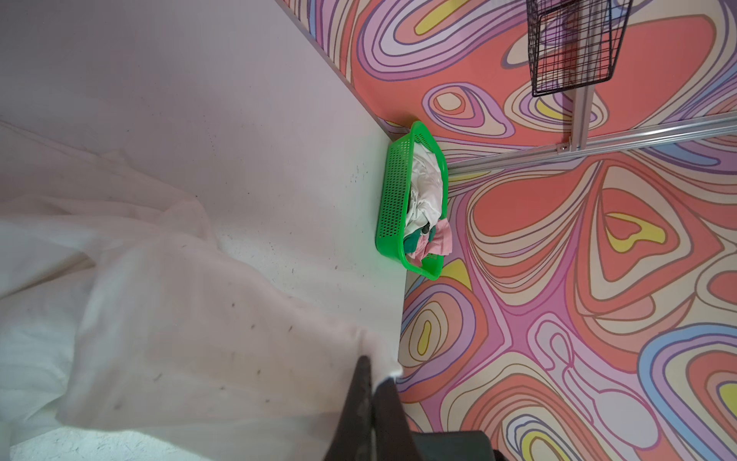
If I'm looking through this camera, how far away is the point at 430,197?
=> 63.4 cm
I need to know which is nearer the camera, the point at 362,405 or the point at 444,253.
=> the point at 362,405
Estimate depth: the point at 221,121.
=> 36.3 cm
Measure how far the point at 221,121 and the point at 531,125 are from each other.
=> 71.8 cm
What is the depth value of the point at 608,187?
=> 64.3 cm
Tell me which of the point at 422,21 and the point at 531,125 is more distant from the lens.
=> the point at 531,125
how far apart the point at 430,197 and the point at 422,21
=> 33.4 cm
